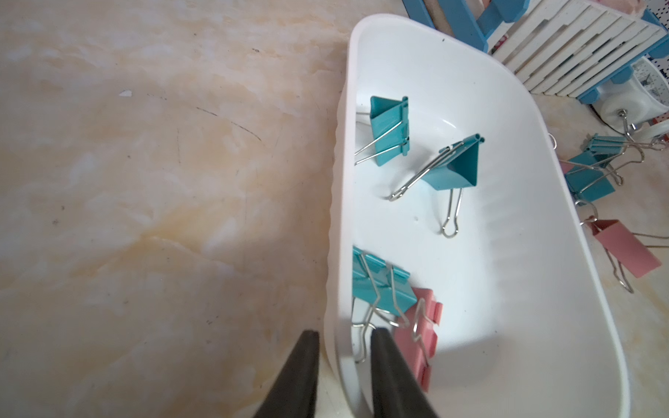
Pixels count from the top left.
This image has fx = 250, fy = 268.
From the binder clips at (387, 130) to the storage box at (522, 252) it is 133 millimeters.
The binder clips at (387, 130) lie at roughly 173 millimeters from the camera.
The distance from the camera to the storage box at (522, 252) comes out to 184 millimeters.
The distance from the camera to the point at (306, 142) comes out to 193 millimeters.
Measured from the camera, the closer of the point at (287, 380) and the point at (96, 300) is the point at (287, 380).
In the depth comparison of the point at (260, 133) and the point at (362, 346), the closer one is the point at (362, 346).
